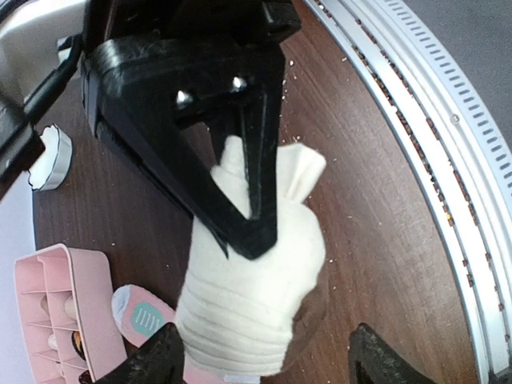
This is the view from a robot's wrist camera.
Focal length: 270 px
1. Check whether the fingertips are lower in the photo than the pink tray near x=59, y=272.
Yes.
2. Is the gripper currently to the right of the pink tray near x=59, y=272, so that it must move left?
Yes
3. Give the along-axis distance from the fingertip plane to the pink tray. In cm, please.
Looking down the gripper's axis, the fingertips are behind the pink tray by 19.7 centimetres.
